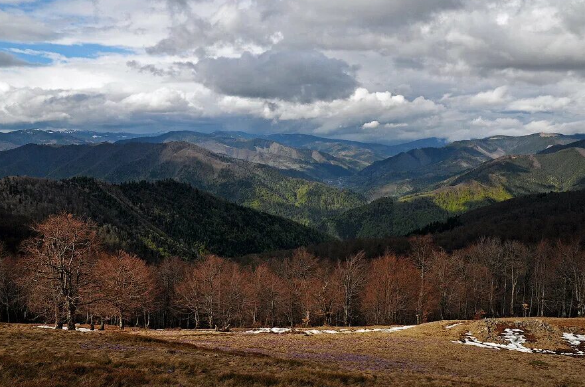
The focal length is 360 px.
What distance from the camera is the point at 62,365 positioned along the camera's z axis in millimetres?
20134

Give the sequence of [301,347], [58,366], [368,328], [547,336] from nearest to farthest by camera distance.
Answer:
[58,366]
[301,347]
[547,336]
[368,328]

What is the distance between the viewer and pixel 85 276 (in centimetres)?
5215

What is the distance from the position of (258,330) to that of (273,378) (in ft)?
148

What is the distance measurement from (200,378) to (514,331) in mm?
51302

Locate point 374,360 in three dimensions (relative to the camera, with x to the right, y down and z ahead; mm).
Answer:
(8146, 16379, 35486)

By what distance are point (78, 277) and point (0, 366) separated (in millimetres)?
31857

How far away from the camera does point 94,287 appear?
177ft

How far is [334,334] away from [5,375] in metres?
45.7

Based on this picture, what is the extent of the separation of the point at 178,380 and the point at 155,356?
22.5 feet

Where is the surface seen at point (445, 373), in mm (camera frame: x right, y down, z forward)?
(13308, 15545, 31079)

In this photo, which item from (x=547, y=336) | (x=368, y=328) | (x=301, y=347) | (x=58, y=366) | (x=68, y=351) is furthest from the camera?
(x=368, y=328)

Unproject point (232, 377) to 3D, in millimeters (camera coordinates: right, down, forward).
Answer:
(-3498, 10811, 21440)

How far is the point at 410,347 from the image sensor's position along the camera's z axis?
4477 centimetres

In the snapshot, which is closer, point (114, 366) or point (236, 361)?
point (114, 366)

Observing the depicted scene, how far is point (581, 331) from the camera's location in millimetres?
51065

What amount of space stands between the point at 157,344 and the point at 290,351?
13732 mm

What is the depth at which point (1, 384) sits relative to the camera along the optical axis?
1638 centimetres

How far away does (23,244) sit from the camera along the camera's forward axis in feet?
190

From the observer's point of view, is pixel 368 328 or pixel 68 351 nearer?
pixel 68 351

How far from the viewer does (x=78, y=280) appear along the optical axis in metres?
49.1

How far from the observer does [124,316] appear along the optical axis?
79.5m

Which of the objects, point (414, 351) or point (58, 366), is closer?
point (58, 366)
